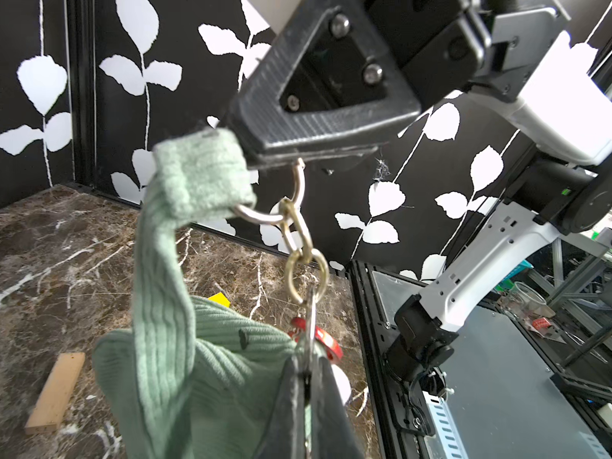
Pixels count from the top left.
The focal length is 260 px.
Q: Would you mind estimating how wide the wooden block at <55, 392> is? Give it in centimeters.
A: Around 3.2 centimeters.
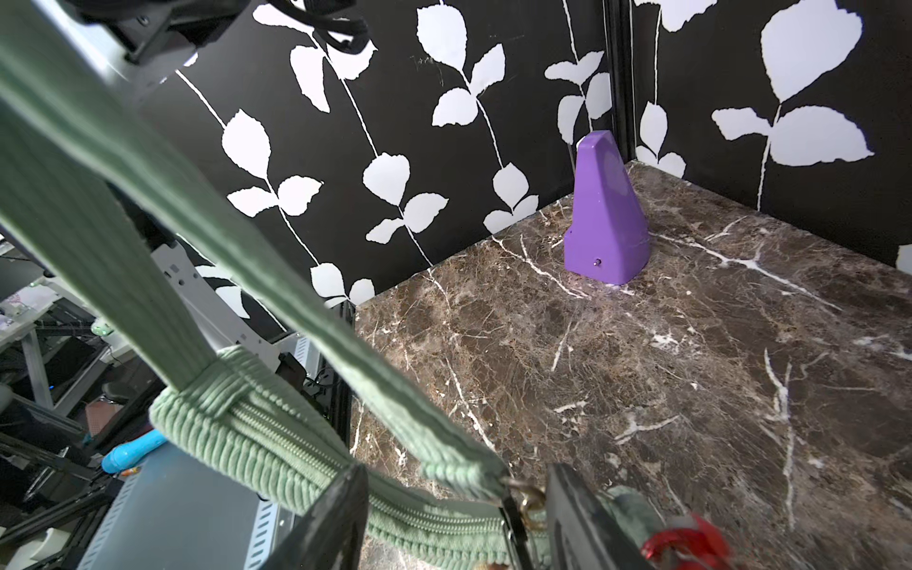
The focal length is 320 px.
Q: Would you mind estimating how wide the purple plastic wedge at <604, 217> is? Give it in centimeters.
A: Around 10.3 centimeters.
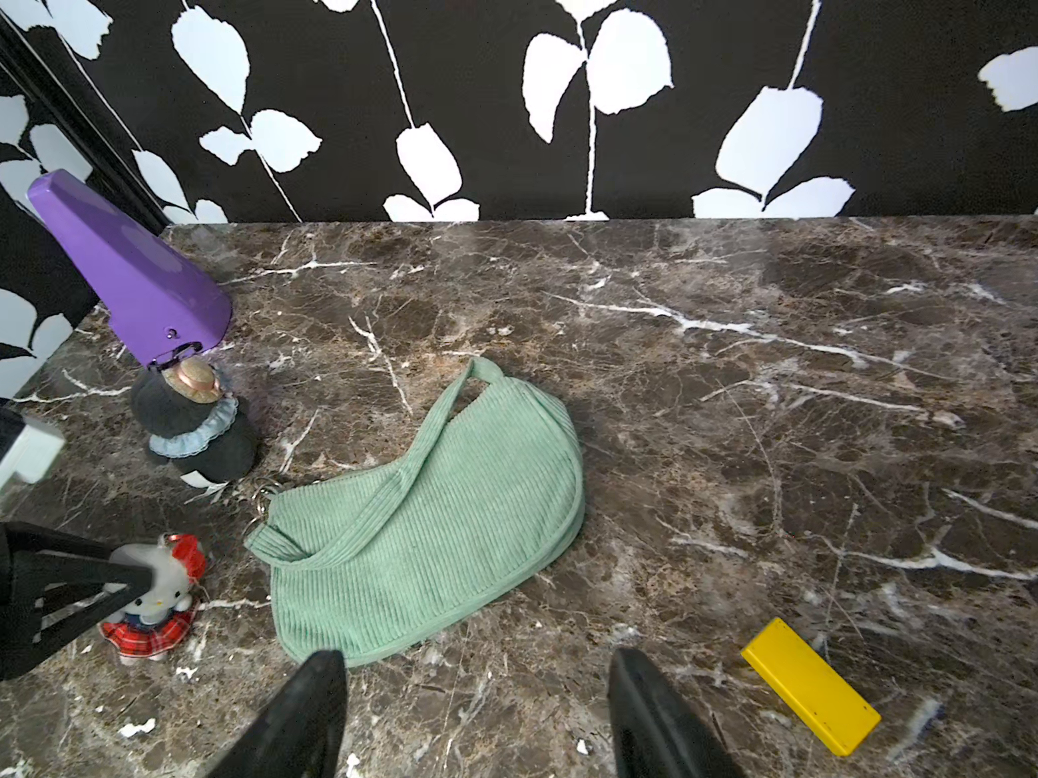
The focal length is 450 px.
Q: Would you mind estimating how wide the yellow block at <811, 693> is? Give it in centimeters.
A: Around 3.1 centimeters.
